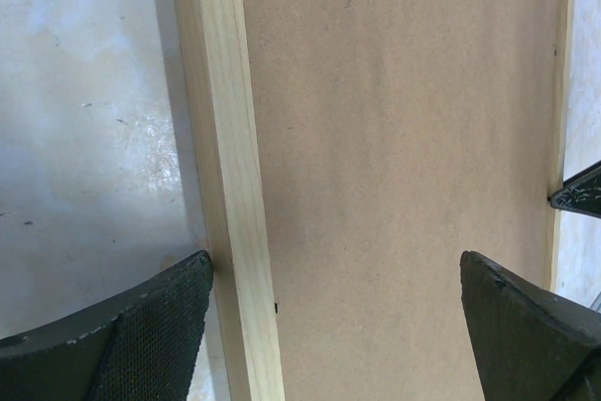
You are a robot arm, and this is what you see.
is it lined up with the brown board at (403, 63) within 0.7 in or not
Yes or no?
No
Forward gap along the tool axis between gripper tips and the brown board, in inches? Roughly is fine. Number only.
4
